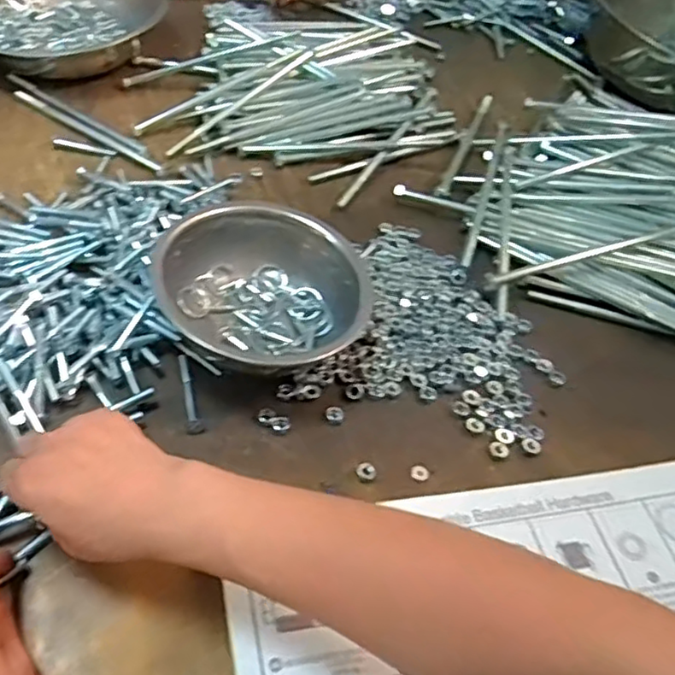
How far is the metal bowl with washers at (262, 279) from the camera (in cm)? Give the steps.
Edges: (152, 289), (372, 289)
Physical size ~ 18.3 cm
Apparent size = 372 - 152 = 220 px
Focal length ~ 640 px
Distance from the camera = focal length * physical size / apparent size = 640 * 18.3 / 220 = 53.2 cm
